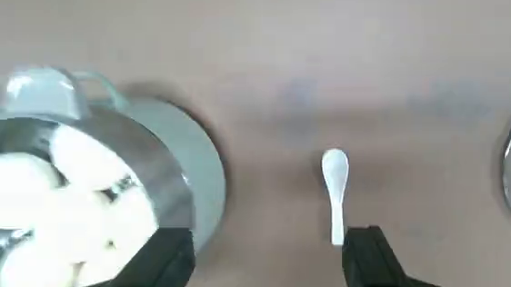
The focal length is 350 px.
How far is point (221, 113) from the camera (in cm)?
49.8
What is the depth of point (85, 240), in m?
0.35
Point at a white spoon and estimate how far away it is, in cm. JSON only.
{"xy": [334, 161], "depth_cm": 48.2}
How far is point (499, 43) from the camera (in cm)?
45.5
